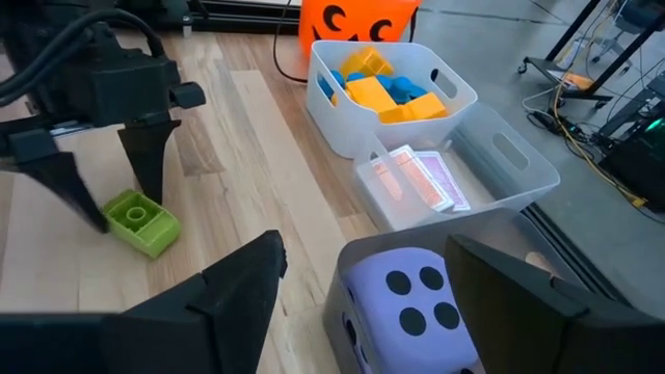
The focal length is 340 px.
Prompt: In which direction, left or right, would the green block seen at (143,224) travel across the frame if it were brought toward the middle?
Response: right

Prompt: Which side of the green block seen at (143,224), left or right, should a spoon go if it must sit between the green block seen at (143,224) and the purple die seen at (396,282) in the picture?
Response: right

